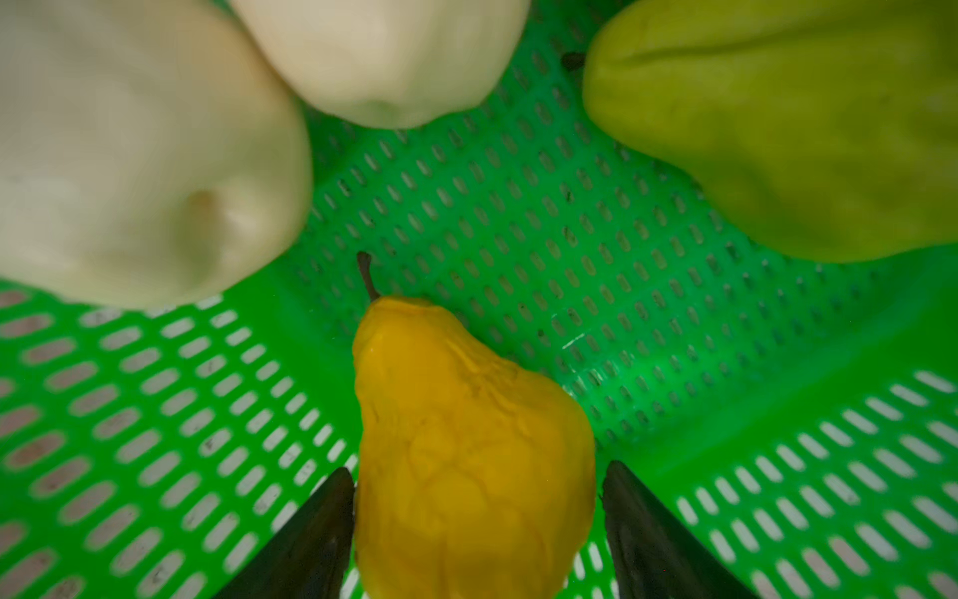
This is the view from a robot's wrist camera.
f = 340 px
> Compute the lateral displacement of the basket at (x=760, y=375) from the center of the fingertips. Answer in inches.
The left/right displacement of the basket at (x=760, y=375) relative to the tool tip is 4.0 in right.
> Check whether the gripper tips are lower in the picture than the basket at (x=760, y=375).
Yes.
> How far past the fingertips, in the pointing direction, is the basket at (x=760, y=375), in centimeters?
The approach depth from the fingertips to the basket at (x=760, y=375) is about 3.4 cm.
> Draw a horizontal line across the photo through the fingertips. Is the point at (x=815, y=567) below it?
Yes.
